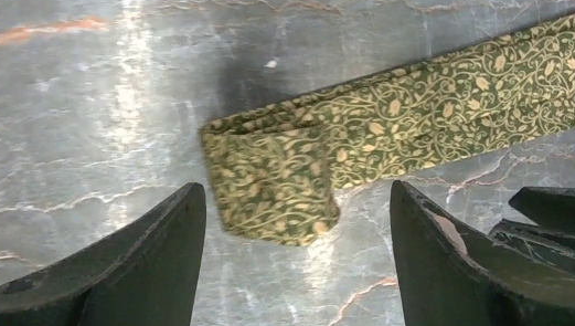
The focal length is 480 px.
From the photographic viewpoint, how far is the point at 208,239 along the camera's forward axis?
257 mm

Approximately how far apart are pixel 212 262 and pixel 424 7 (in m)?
0.17

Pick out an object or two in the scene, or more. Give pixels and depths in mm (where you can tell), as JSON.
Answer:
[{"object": "grey table", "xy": [49, 33], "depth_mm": 218}, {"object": "olive-gold tie", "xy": [490, 84]}]

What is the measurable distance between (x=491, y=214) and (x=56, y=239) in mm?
237

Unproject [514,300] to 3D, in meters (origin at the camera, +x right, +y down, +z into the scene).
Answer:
(0.031, 0.018, 0.064)

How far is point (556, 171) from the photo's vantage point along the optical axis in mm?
271

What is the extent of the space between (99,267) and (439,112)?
0.630 ft

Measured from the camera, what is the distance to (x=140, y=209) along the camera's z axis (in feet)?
0.81

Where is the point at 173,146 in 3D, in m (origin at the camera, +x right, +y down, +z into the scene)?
(-0.057, -0.009, 0.240)

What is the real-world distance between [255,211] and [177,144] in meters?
0.06

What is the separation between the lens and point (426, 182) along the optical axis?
0.26 metres

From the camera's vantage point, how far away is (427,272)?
0.10m

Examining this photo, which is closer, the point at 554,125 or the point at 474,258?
the point at 474,258

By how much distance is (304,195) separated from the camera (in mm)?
193

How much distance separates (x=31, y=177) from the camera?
23.6cm

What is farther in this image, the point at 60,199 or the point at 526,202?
the point at 60,199

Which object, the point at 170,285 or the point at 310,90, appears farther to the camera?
the point at 310,90

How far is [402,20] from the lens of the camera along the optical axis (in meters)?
0.23
